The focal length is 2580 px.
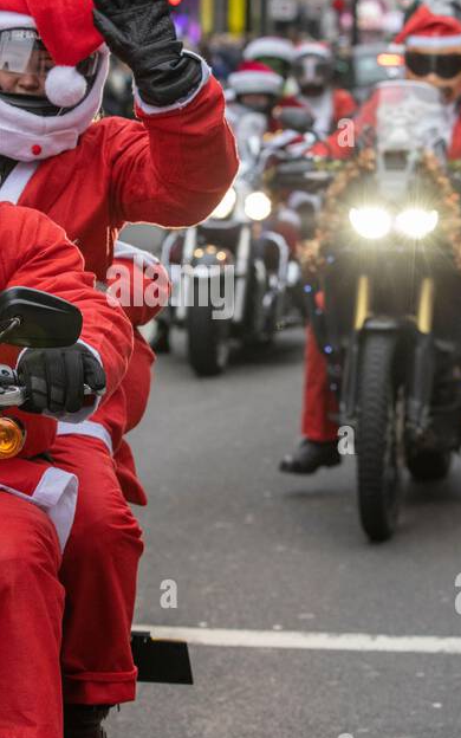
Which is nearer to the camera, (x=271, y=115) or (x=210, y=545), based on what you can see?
(x=210, y=545)

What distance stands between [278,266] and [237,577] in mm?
6461

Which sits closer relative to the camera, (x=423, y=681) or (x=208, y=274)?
(x=423, y=681)

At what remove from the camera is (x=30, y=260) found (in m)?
4.75

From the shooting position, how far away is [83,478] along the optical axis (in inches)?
191

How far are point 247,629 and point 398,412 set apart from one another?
70.6 inches

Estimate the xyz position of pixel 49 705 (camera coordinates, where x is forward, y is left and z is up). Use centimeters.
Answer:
(444, 31, -58)

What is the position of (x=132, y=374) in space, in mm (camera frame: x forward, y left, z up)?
(5681, 215, -12)

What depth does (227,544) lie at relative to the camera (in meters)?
9.33

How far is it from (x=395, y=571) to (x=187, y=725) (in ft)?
7.10

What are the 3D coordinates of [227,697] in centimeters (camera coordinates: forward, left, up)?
(709, 1, -90)

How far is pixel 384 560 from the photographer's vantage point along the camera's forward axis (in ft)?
29.7

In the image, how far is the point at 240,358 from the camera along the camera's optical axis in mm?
15365

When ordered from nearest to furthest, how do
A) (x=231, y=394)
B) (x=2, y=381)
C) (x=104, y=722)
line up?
(x=2, y=381) → (x=104, y=722) → (x=231, y=394)

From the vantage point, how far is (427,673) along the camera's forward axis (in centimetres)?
740

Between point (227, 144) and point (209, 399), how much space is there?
7920 mm

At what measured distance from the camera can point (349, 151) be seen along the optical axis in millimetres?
9779

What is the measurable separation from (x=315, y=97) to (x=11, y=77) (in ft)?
41.2

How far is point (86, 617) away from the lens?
188 inches

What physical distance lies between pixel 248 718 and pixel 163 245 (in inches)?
306

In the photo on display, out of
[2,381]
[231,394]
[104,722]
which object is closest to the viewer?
[2,381]

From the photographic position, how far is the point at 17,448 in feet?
14.3

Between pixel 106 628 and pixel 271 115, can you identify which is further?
pixel 271 115
